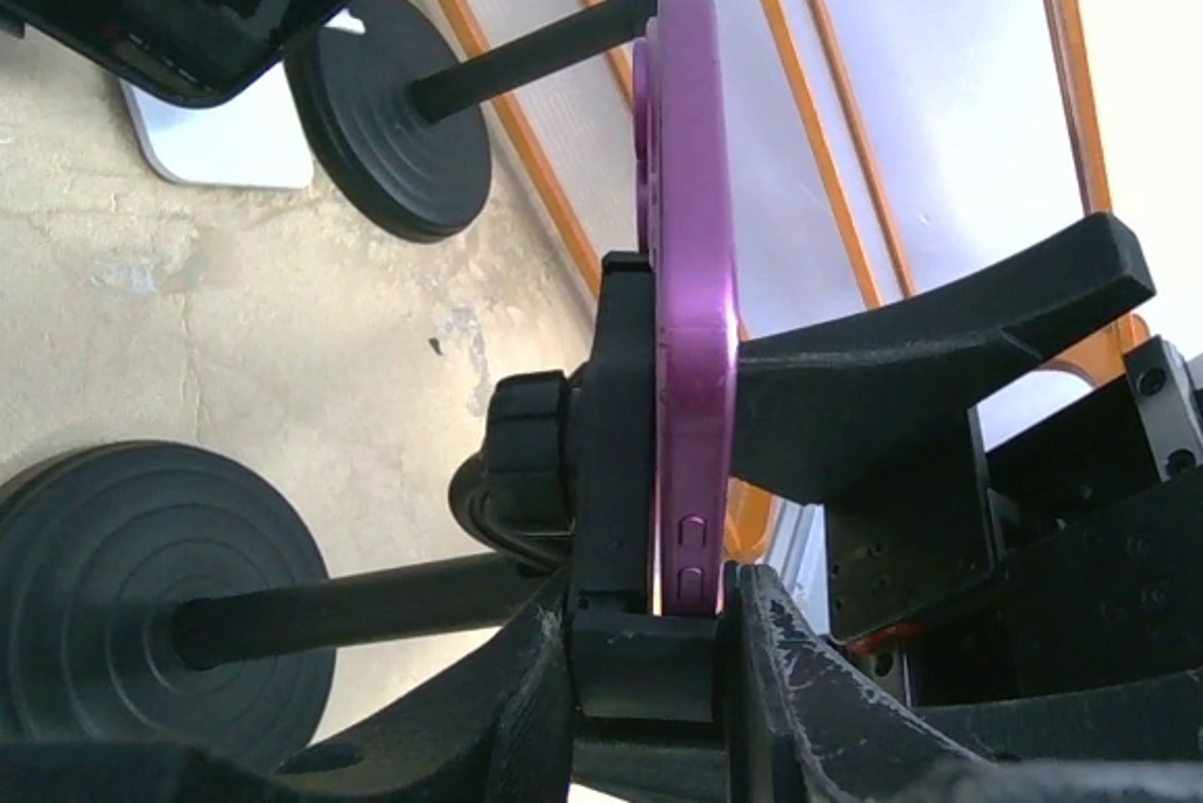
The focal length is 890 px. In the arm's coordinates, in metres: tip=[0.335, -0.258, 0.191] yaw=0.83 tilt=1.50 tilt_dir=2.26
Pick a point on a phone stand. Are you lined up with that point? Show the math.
Phone stand: pixel (94, 592)
Spot straight below the gripper: (49, 709)
Error right in the image ≈ -0.002 m
Error up in the image ≈ 0.029 m
Image right, in the arm's axes = (cos(yaw), sin(yaw)) = (cos(0.83), sin(0.83)) = (0.675, 0.738)
Image up, in the arm's axes = (-sin(yaw), cos(yaw)) = (-0.738, 0.675)
Move = error right × image right + error up × image up = -0.002 × (0.675, 0.738) + 0.029 × (-0.738, 0.675) = (-0.023, 0.018) m
Goal = tip + move = (0.335, -0.258) + (-0.023, 0.018) = (0.312, -0.240) m
Length of the move = √((-0.023)² + 0.018²) = 0.029 m
Lined up (within 0.02 m)? 0.029 ≥ 0.02, so no
